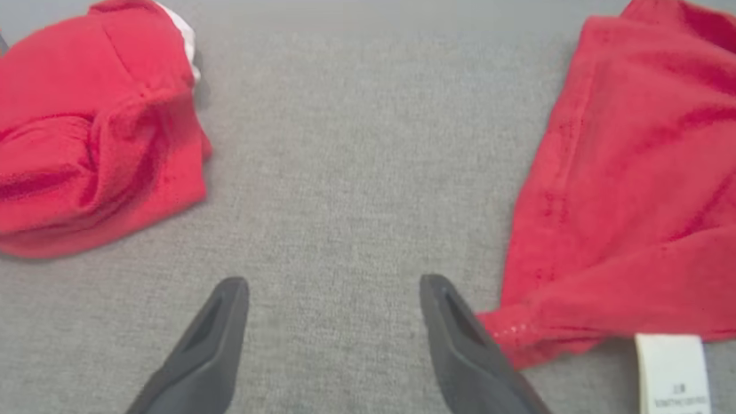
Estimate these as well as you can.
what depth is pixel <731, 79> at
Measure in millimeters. 202 millimeters
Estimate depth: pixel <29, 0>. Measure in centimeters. 70.5 centimeters
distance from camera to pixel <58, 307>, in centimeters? 16.3 centimeters
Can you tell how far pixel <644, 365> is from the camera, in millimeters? 131 millimeters
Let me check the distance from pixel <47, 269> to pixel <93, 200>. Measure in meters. 0.042 meters
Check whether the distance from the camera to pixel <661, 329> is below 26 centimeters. yes
